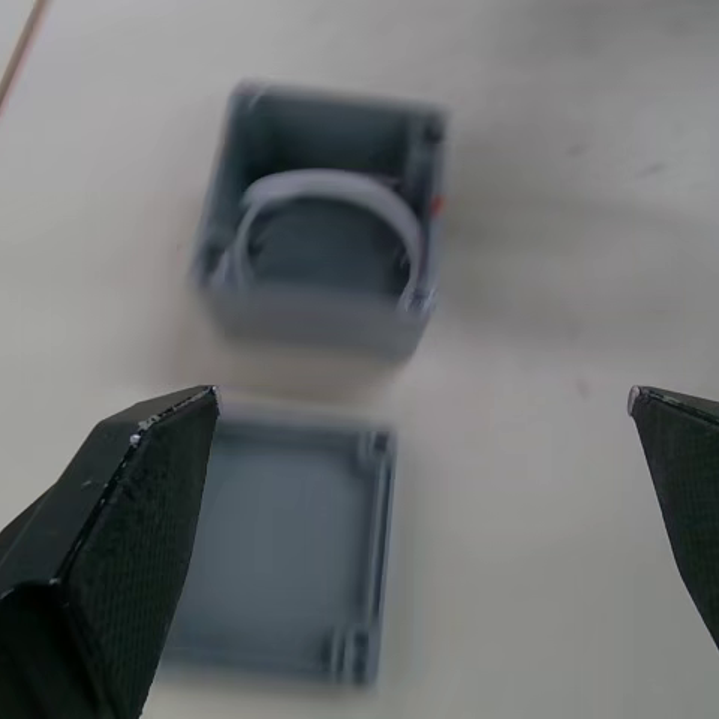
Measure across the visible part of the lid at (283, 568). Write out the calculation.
Real size ≈ 7.5 cm
Edge pixels: (269, 674), (303, 419)
Size in the image = sqrt((303 - 269)^2 + (674 - 419)^2) = 257 px
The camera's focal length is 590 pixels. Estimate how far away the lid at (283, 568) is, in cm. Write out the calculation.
Depth = focal length * real size / size in the image = 590 * 7.5 / 257 = 17.2 cm
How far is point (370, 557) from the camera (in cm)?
17.6
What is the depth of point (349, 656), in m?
0.165
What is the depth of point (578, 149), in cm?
24.4
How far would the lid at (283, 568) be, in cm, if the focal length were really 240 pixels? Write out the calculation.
Depth = focal length * real size / size in the image = 240 * 7.5 / 257 = 7.0 cm
